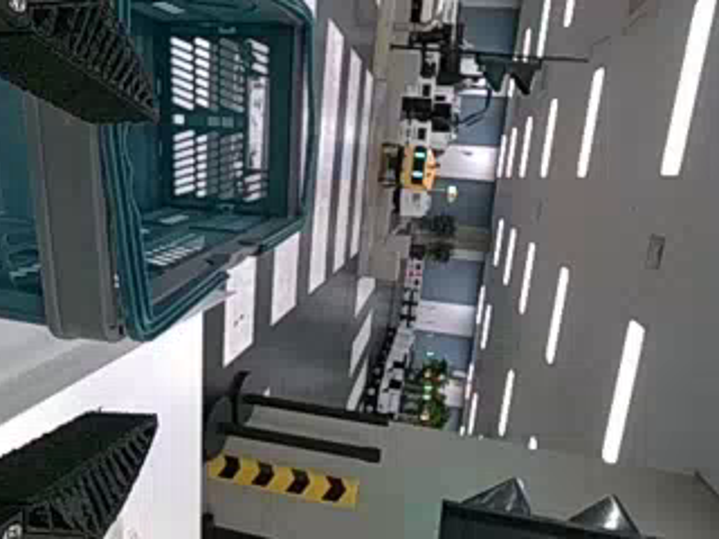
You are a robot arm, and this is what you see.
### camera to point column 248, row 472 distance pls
2.51 m

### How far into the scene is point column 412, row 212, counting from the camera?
9.33 m

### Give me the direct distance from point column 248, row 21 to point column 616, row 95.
5.72 m

